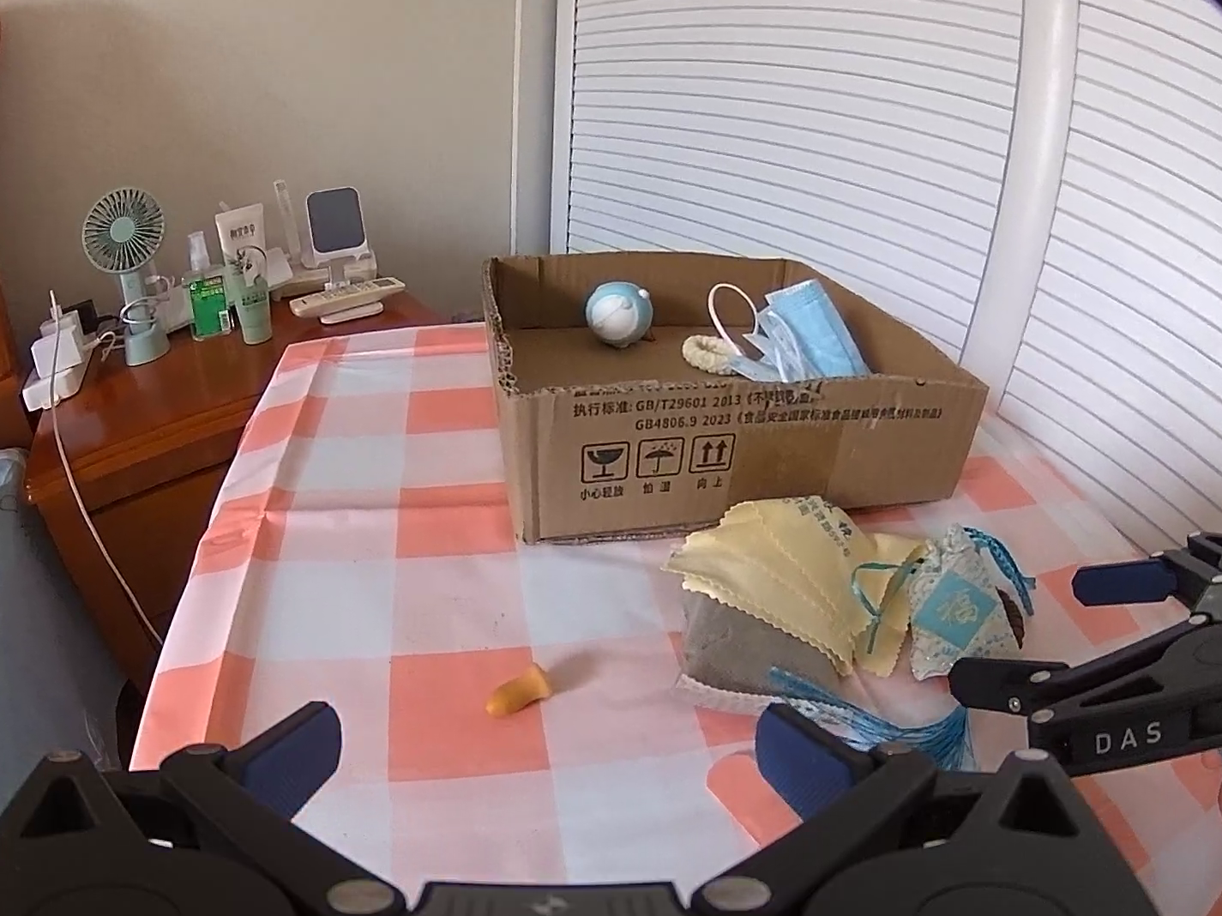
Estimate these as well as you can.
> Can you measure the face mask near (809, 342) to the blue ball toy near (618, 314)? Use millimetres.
132 mm
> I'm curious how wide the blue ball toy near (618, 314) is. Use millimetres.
46 mm
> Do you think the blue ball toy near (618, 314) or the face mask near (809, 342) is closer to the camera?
the face mask
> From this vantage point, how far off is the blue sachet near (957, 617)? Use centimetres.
21.9 cm
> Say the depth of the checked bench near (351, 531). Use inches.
11.4 in
